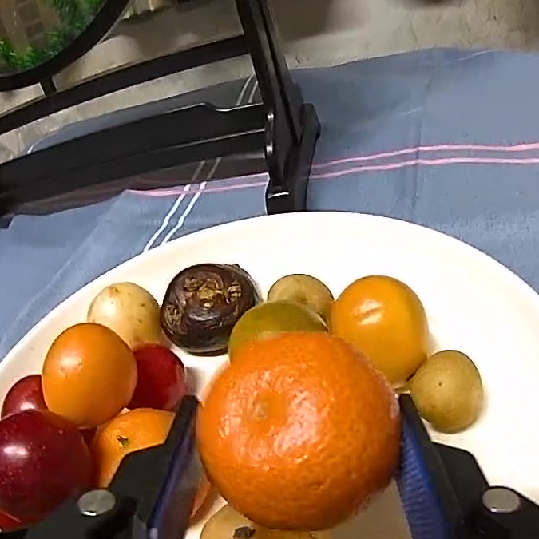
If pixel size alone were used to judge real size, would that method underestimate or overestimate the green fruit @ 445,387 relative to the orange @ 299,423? Underestimate
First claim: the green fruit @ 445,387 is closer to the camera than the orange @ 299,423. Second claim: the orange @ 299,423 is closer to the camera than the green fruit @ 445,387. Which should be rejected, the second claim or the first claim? The first claim
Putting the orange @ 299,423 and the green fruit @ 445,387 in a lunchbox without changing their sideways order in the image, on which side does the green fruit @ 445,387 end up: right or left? Right
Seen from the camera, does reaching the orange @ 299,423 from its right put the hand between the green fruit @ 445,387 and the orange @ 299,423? Yes
